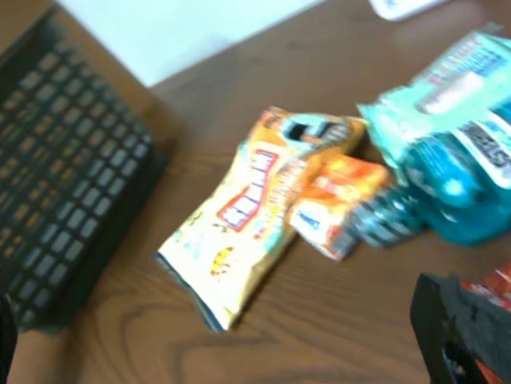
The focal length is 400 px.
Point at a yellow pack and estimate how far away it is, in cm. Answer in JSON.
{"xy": [219, 254], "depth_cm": 34.3}
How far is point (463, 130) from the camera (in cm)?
24.0
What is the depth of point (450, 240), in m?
0.223
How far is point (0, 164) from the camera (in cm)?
46.8
